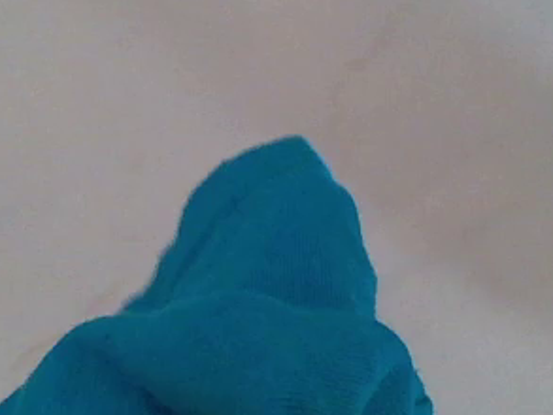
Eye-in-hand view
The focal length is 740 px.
The distance from the camera to the surface at (306, 359) is 9 centimeters.
Measured from the camera, the surface at (474, 127) is 44 centimeters away.
Going straight from the surface at (131, 199) to the surface at (282, 34) covers 14 centimeters.
Looking at the surface at (180, 336) and the surface at (282, 34), what sits nearer the lens is the surface at (180, 336).
The surface at (201, 331) sits 10 centimeters from the camera.
The straight-line distance between the surface at (201, 331) and the surface at (474, 127) is 37 centimeters.
In this image, the depth of the surface at (131, 199) is roughly 42 centimeters.
